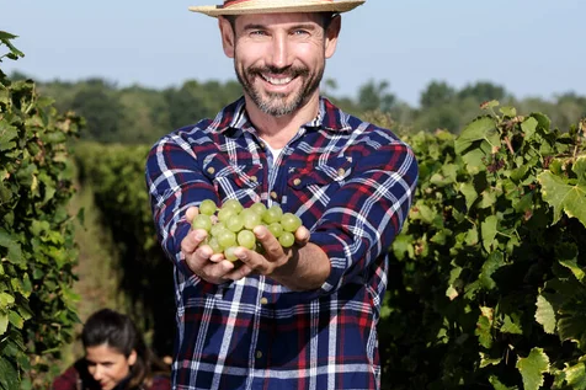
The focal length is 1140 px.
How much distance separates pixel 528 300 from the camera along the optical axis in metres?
4.07

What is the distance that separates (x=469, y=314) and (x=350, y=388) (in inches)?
56.3

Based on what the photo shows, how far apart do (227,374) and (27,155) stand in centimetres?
271

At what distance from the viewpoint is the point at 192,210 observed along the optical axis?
287cm

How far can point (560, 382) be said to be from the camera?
3.53 metres

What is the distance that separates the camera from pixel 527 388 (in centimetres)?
375

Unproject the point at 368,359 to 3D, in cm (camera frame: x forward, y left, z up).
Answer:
(329, -22, -48)

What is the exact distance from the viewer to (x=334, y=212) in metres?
3.12

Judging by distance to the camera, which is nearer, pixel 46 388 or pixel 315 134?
pixel 315 134

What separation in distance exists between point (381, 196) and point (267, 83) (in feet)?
1.62

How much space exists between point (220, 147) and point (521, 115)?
6.04 feet

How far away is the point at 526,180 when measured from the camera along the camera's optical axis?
447 cm

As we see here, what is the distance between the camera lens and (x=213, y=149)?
11.5 feet

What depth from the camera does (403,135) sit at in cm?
807

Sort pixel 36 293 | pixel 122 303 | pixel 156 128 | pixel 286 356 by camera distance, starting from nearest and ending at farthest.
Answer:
1. pixel 286 356
2. pixel 36 293
3. pixel 122 303
4. pixel 156 128

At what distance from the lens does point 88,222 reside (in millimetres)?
22518

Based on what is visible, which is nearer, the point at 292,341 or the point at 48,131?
the point at 292,341

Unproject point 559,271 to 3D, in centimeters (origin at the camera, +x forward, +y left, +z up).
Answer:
(367, -86, -25)

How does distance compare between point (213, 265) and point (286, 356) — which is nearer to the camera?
point (213, 265)

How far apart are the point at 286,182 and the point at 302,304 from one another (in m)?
0.37

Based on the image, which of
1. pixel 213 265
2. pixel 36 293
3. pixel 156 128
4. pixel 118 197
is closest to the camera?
pixel 213 265

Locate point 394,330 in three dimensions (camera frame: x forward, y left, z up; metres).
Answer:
(6.19, -0.55, -0.74)

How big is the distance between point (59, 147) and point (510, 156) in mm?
3516
